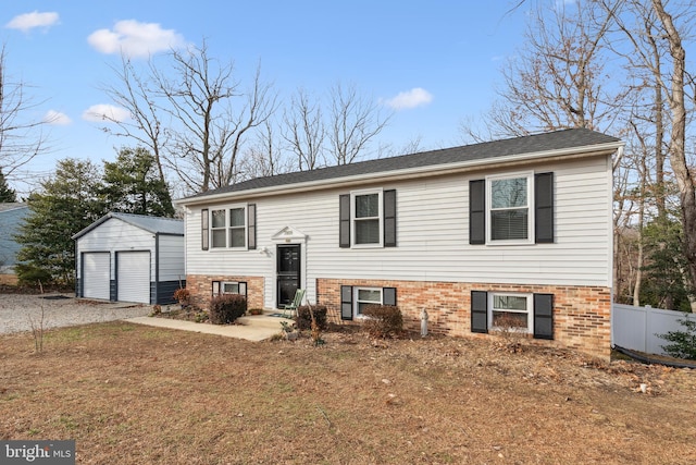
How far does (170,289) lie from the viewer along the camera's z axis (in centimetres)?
1502

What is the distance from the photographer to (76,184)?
22.3 metres

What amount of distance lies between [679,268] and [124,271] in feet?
71.2

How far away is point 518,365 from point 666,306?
44.6 ft

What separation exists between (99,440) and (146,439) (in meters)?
0.45

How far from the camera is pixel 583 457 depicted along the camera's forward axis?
11.3 ft

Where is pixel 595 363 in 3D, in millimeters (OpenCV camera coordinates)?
(4425, 2334, 6711)

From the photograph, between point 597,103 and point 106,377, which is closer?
point 106,377

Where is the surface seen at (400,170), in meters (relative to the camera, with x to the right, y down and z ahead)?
(1.28, -1.50, 9.11)

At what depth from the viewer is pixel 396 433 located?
12.9ft

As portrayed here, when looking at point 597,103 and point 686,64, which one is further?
point 597,103

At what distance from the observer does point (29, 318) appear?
36.5 feet

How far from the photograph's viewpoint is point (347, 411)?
4.51 meters

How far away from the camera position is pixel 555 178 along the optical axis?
7.55 m

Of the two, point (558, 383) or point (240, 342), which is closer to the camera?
point (558, 383)

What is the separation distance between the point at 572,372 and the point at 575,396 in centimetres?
126

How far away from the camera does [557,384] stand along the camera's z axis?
564 centimetres

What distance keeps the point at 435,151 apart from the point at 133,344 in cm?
897

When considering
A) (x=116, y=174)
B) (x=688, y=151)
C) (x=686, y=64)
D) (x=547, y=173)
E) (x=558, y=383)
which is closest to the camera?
(x=558, y=383)

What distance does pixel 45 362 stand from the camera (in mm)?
6617

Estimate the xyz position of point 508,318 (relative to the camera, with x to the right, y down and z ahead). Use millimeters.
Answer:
(3302, 1768, 7723)

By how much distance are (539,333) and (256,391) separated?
5735mm

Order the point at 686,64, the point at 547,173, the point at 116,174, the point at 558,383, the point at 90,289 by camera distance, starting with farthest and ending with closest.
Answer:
the point at 116,174
the point at 90,289
the point at 686,64
the point at 547,173
the point at 558,383
